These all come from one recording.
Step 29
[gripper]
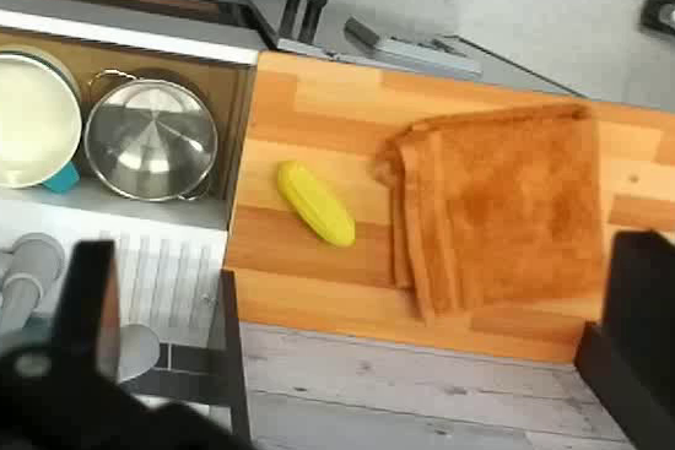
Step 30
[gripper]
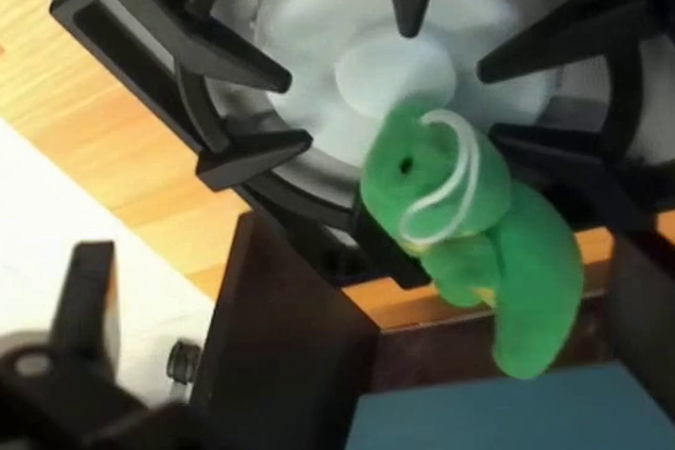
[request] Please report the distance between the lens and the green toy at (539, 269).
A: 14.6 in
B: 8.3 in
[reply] B: 8.3 in
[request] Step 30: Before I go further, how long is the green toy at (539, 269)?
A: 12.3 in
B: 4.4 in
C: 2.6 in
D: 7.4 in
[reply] C: 2.6 in
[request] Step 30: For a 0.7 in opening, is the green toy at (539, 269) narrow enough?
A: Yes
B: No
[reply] B: No
